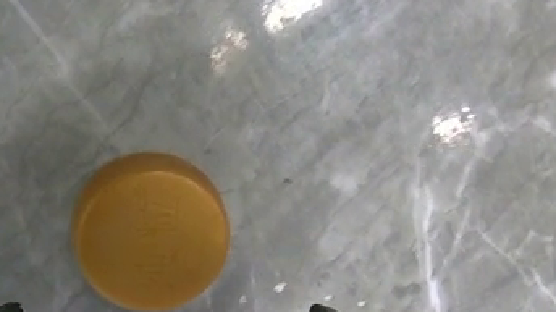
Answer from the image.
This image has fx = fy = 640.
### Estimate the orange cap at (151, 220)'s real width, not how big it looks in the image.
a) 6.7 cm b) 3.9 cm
b) 3.9 cm

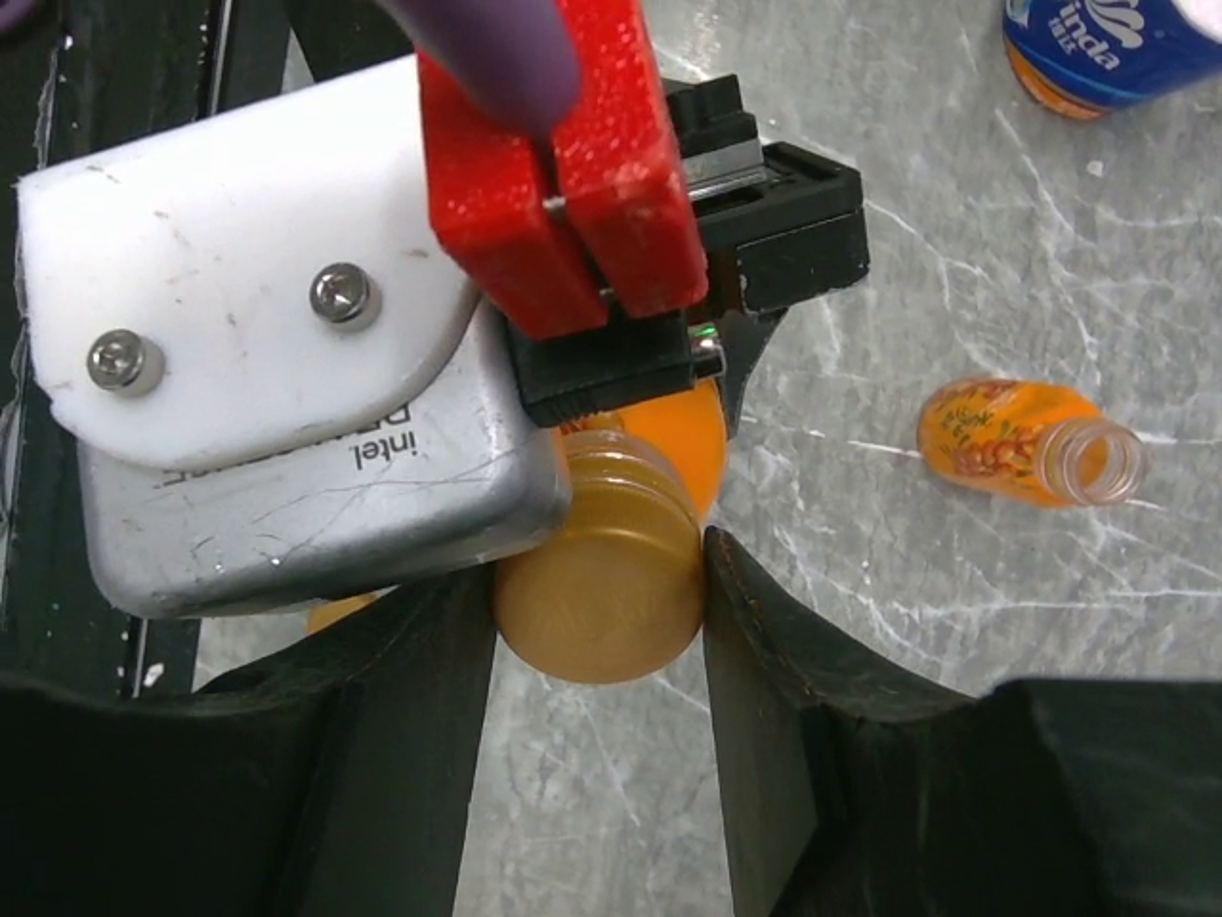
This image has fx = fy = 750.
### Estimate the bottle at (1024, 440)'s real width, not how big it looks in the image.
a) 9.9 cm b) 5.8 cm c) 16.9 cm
b) 5.8 cm

